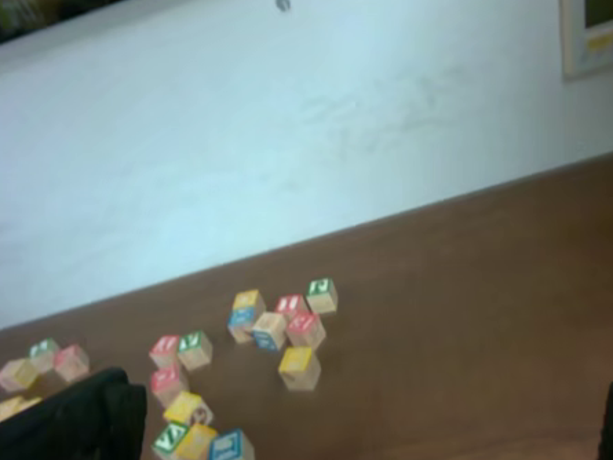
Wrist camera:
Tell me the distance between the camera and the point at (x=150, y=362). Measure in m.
0.600 m
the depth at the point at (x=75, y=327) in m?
0.746 m
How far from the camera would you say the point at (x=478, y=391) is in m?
0.394 m
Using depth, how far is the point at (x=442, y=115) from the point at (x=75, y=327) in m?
0.658 m
